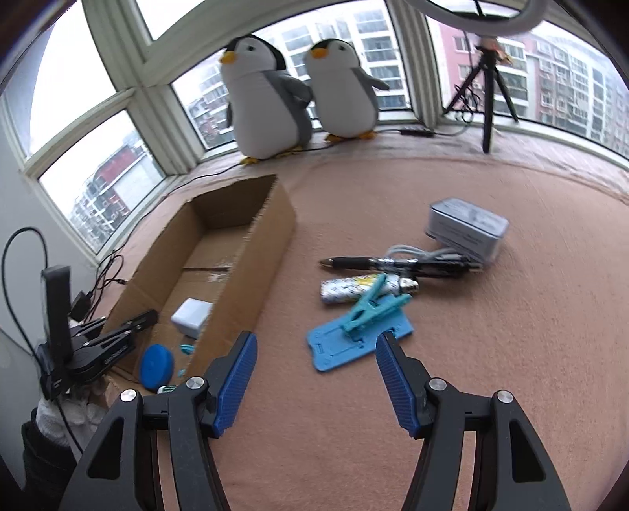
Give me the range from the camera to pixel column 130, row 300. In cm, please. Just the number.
23.0
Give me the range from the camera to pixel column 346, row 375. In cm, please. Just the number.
16.5
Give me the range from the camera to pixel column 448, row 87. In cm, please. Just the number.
33.0
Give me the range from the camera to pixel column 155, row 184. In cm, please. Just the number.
63.5
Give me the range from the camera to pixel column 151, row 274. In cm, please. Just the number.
26.1
